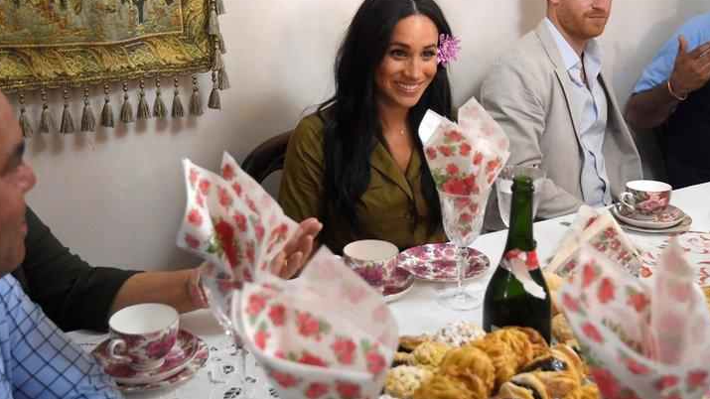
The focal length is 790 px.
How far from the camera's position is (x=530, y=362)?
1.02 metres

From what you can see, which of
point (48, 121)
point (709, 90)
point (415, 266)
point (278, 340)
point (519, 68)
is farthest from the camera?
point (709, 90)

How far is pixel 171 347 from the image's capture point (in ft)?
3.81

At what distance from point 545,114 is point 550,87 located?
0.09 metres

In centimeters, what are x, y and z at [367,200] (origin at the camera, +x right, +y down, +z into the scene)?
(3, 0, 206)

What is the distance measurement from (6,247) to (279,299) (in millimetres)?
322

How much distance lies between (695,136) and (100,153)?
2210 mm

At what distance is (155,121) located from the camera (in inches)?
88.9

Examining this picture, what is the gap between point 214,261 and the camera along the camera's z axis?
1.00 metres

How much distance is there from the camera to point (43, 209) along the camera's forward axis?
7.02 feet

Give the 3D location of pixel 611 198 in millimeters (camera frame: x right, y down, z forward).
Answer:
(884, -5, 2729)

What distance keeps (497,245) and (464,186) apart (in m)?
0.39

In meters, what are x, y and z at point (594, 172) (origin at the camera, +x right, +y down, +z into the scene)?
(0.80, -0.09, 2.65)

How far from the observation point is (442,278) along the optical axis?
1471 mm

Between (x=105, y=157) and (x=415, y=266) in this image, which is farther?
(x=105, y=157)

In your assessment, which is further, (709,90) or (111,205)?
(709,90)

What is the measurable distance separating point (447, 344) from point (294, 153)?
108 centimetres

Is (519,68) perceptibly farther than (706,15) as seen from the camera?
No

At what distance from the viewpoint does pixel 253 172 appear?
7.41 feet

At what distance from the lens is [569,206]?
7.39 ft

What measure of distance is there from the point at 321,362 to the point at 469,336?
44 cm

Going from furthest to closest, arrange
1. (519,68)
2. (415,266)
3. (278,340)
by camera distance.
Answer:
1. (519,68)
2. (415,266)
3. (278,340)

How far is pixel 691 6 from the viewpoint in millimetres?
3363
